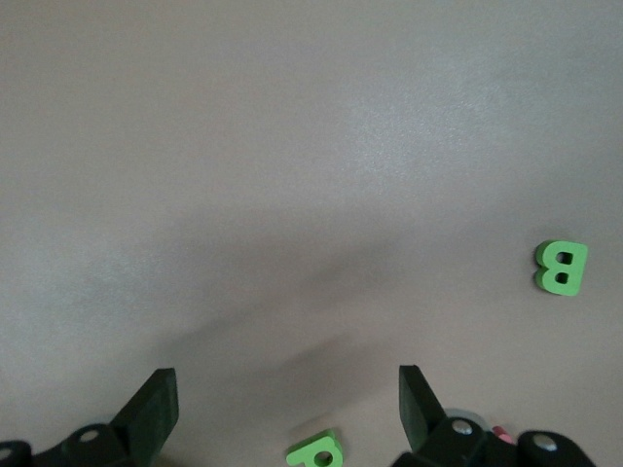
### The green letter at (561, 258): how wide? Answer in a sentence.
The estimated width of the green letter at (561, 258) is 2.5 centimeters.

